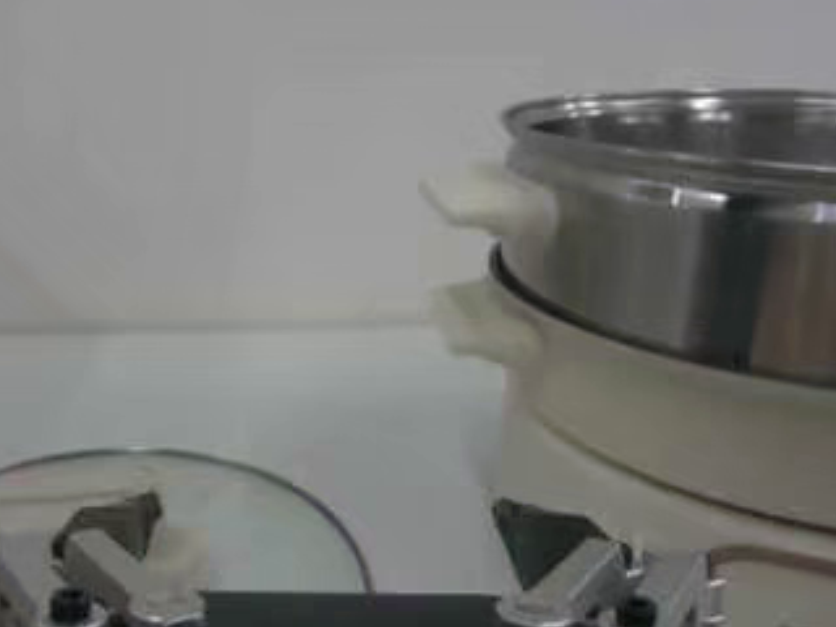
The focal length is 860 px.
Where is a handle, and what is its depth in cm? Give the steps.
Position in the image: (487, 333)
Edges: (457, 354), (505, 306)
Span in pixels = sqrt((505 - 457)^2 + (354 - 306)^2) = 68 px
Actual span: about 3.4 cm
Distance = focal length * actual span / span in pixels = 860 * 3.4 / 68 = 43.0 cm
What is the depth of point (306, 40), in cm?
68.7
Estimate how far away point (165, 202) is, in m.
0.73
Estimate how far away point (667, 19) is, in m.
0.69
